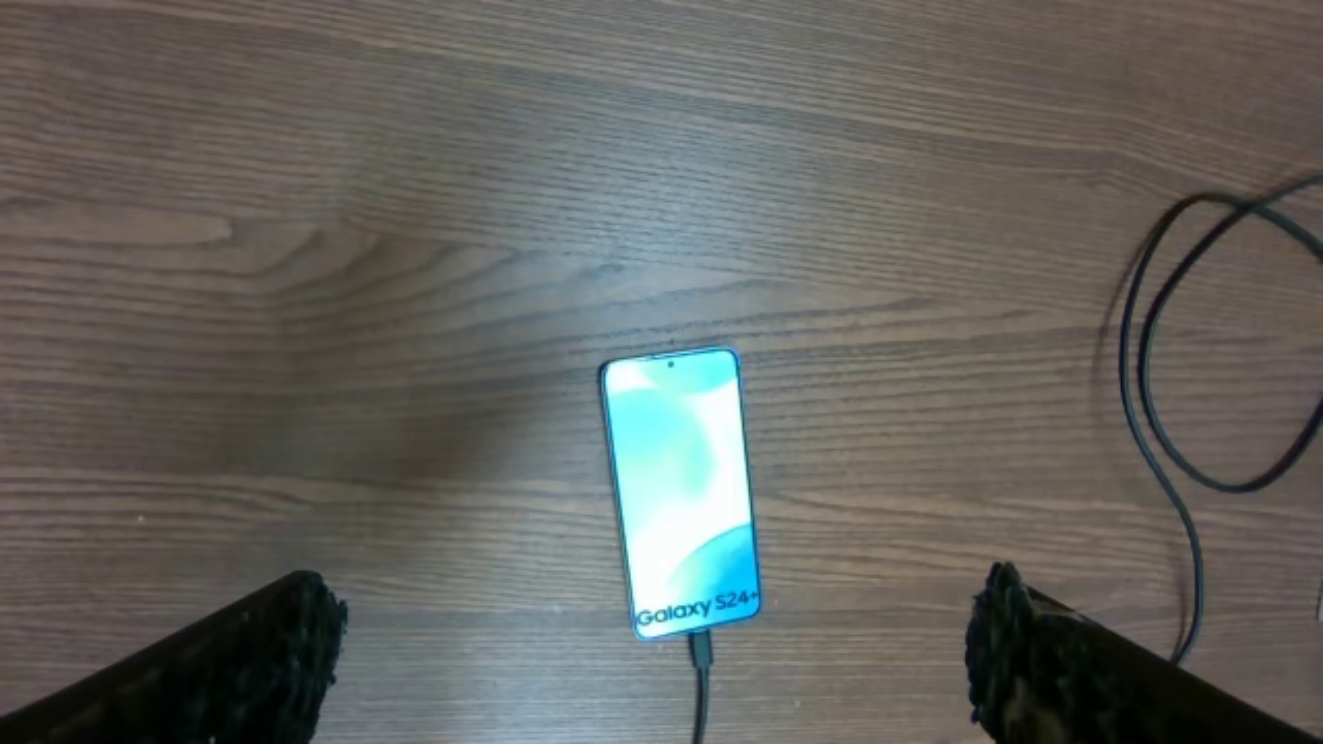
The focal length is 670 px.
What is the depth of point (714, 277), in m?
0.367
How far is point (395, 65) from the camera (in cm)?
32.1
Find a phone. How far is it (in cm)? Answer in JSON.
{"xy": [672, 404], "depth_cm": 36.2}
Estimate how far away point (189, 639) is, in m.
0.071
